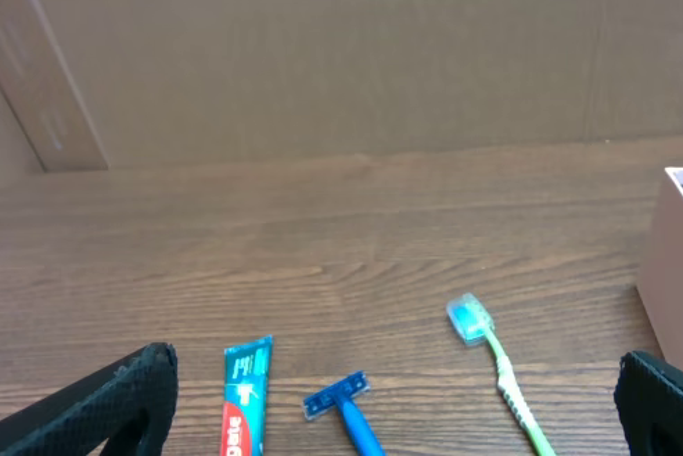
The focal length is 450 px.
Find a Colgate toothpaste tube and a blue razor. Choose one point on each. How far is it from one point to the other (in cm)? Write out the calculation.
Colgate toothpaste tube: pixel (247, 373), depth ≈ 29.0 cm
Blue razor: pixel (338, 394), depth ≈ 27.2 cm
Offset across the image ≈ 6.2 cm
Depth offset = 29.0 - 27.2 = 1.8 cm
Straight-line distance = √(offset across the image² + depth offset²) = √(6.2² + 1.8²) = 6.5 cm
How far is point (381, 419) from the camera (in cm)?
27.0
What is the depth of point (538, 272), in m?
0.377
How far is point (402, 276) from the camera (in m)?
0.386
